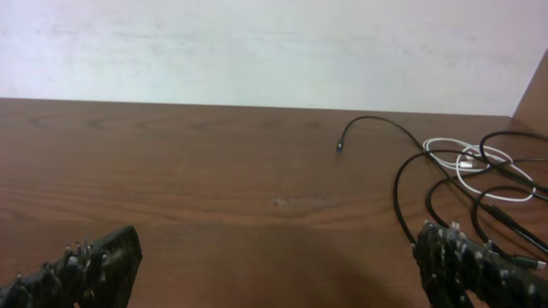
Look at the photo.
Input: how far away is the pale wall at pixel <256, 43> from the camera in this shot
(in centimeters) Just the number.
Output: 55.3
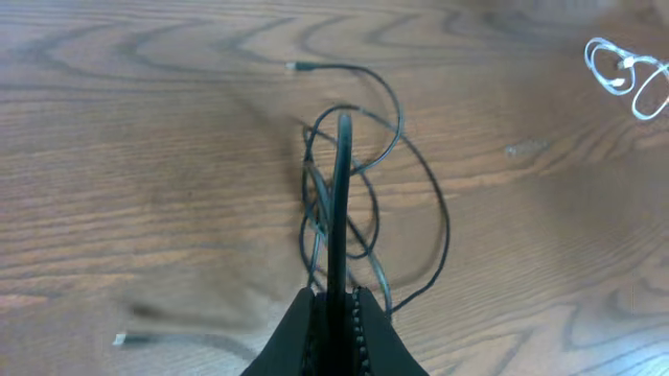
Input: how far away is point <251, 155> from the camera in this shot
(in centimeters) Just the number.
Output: 38.2
